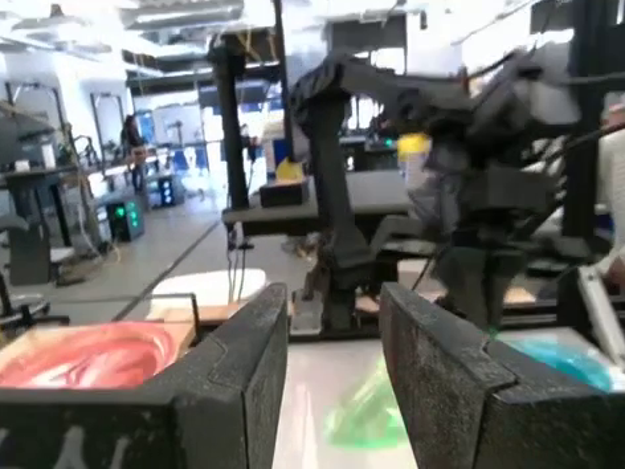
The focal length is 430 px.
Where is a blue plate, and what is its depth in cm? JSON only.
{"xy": [558, 355], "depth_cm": 58.0}
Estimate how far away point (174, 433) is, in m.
0.035
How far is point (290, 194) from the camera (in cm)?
107.8
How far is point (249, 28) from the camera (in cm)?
502.5
